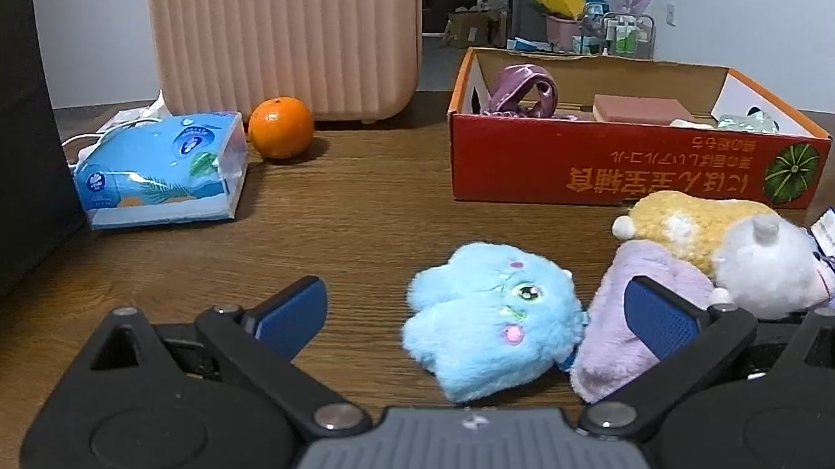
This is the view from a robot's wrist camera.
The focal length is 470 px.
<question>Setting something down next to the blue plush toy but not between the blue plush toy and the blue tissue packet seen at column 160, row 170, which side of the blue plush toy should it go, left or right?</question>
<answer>Right</answer>
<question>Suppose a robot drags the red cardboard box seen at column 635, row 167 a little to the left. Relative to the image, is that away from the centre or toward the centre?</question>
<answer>Toward the centre</answer>
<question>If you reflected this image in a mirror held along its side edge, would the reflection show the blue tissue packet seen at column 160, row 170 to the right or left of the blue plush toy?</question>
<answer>Right</answer>
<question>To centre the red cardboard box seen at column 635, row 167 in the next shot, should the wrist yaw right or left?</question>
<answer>Right</answer>
